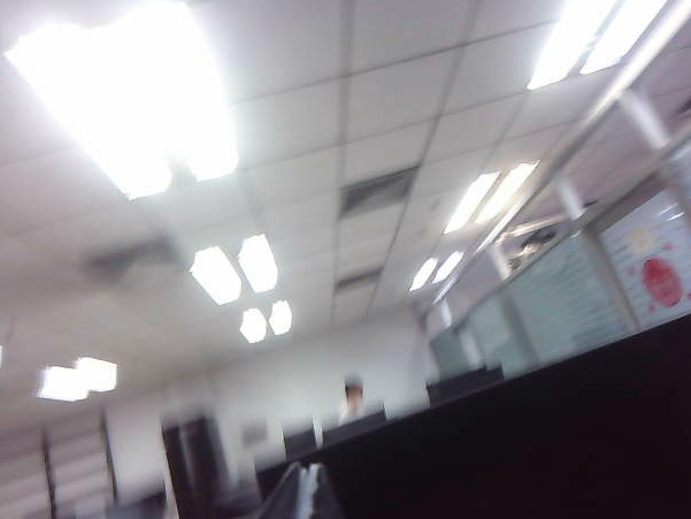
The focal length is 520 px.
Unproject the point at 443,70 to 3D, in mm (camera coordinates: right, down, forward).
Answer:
(497, -958, 2651)

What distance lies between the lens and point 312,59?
225.8 cm

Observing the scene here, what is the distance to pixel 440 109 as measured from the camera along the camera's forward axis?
2974 mm

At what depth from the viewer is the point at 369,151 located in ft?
10.29

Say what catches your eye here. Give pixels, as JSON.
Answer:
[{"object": "dark panel", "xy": [555, 443]}]

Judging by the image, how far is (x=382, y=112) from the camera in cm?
279.9

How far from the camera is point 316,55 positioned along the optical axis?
2.25 metres

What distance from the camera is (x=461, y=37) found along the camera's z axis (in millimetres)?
2458

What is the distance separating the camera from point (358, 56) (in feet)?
7.70

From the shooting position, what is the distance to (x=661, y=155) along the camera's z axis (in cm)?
284.2
